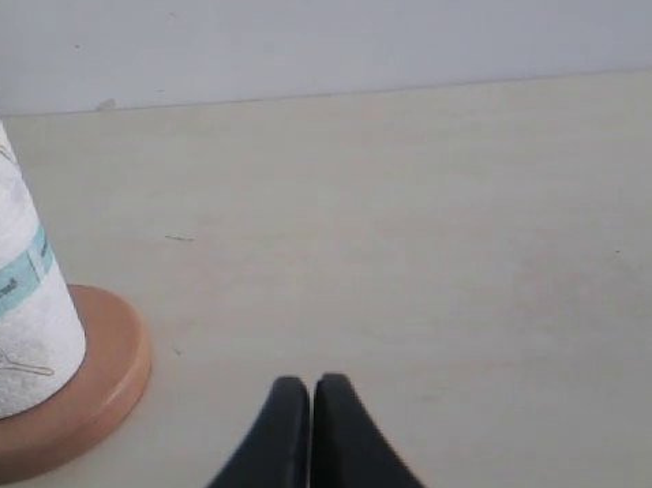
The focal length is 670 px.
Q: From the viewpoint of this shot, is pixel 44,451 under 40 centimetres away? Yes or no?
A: yes
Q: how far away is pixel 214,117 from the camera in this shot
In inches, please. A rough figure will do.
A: 25 inches
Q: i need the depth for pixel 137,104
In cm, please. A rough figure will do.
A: 67 centimetres
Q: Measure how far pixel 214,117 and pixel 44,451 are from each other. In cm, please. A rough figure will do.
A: 40 centimetres
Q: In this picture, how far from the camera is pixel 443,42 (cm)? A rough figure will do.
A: 63 centimetres
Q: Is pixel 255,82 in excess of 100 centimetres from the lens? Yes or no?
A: no
